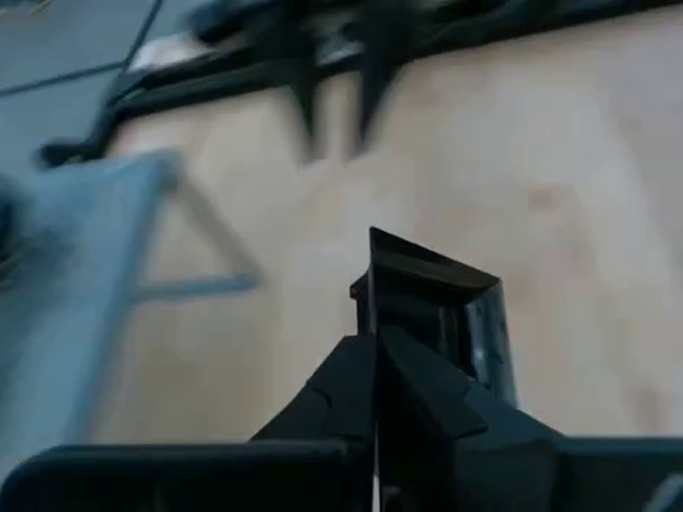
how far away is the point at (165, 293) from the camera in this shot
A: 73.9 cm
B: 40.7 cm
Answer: B
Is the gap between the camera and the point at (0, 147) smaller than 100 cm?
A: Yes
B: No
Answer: B
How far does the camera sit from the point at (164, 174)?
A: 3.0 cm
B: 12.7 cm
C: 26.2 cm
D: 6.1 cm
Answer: C
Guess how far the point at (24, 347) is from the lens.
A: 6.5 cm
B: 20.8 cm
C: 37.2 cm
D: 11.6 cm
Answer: B
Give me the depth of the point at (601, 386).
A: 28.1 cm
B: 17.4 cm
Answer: A
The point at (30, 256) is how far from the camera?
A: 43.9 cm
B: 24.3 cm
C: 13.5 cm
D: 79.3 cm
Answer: B
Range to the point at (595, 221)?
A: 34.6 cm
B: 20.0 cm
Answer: A
